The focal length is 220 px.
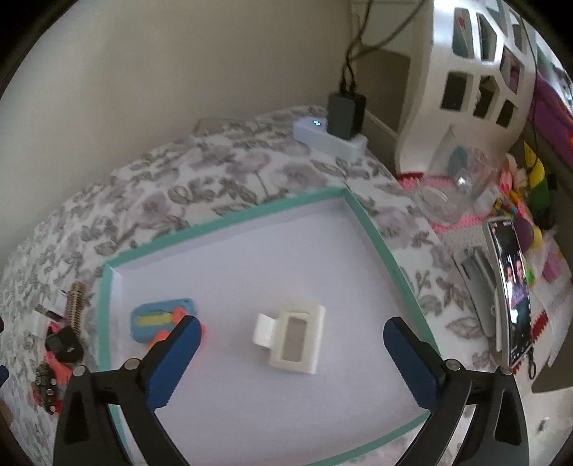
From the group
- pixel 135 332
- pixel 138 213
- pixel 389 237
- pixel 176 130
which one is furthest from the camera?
pixel 176 130

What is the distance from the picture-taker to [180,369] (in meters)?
0.078

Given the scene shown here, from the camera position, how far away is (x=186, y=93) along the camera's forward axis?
0.343 meters

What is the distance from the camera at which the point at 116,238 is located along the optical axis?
254mm

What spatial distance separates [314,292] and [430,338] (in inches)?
4.47

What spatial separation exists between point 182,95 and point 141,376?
20.02 inches

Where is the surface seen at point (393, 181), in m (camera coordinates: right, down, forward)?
(0.147, -0.100, 0.278)

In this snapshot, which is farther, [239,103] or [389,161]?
[239,103]

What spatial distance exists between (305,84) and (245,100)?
0.145 meters

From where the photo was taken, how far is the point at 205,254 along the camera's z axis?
22.8cm

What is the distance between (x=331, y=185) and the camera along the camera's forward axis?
0.904 feet

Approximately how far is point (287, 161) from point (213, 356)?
0.888 feet

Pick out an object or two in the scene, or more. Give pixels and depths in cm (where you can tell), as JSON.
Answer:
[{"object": "phone", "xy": [512, 294]}, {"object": "white dollhouse", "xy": [472, 82]}, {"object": "black adapter", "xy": [345, 114], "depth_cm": 25.2}, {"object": "white plastic case", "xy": [294, 337], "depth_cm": 15.4}, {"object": "teal-rimmed tray", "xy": [376, 233], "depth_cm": 19.8}]

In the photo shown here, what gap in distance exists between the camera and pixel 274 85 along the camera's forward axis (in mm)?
391

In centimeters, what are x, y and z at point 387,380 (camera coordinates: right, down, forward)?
(8.3, 10.9, 15.2)

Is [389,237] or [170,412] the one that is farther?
[389,237]

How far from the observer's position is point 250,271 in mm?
215

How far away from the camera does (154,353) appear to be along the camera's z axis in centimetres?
6.9
